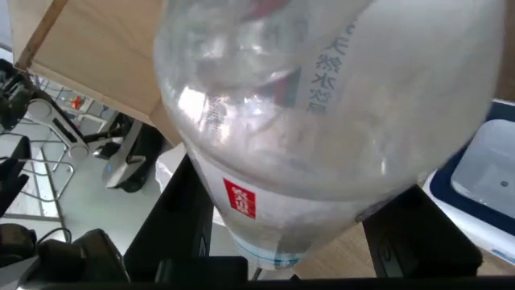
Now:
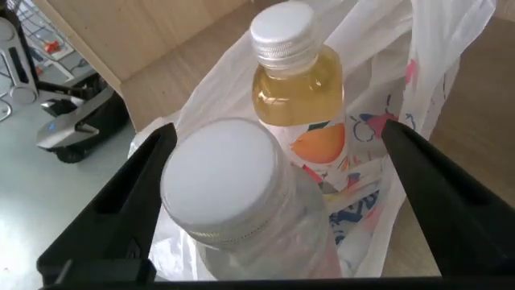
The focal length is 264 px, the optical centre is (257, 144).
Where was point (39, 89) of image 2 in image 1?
[86, 142]
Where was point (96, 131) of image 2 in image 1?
[144, 158]
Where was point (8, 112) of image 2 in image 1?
[71, 170]
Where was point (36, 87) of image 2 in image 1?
[84, 142]
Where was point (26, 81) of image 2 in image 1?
[76, 140]
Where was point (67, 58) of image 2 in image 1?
[92, 107]
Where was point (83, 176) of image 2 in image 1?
[149, 197]
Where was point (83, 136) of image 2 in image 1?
[135, 166]
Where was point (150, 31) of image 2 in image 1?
[152, 68]
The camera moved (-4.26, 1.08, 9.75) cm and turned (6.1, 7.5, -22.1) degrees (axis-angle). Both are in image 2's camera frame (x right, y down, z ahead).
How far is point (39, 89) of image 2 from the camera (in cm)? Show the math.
Same point in image 1: (86, 142)
Lens distortion: small
Corrected for the turn = (86, 142) rotated by (-6.1, -7.5, 22.1) degrees = (44, 94)
Disparity in x = 44 - 39 = 5 px, too small to triangulate
Estimated depth ≈ 140.6 cm
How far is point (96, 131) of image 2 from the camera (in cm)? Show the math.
Same point in image 1: (144, 158)
Lens distortion: small
Corrected for the turn = (144, 158) rotated by (-6.1, -7.5, 22.1) degrees = (99, 134)
Disparity in x = 99 - 96 = 3 px, too small to triangulate
Estimated depth ≈ 151.8 cm
